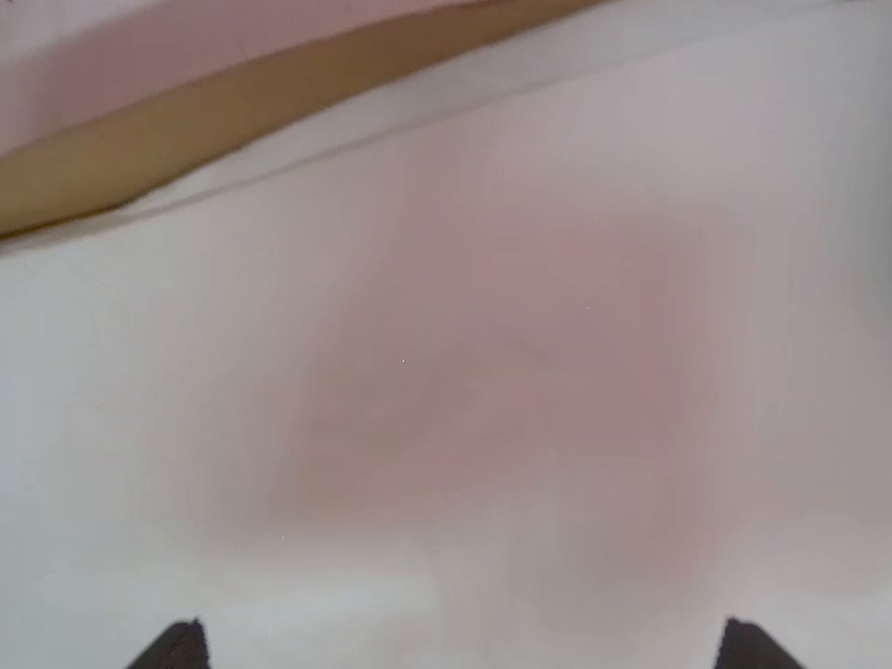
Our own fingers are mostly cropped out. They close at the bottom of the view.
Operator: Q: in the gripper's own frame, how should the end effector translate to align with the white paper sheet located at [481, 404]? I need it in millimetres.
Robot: Right 3mm, then up 20mm
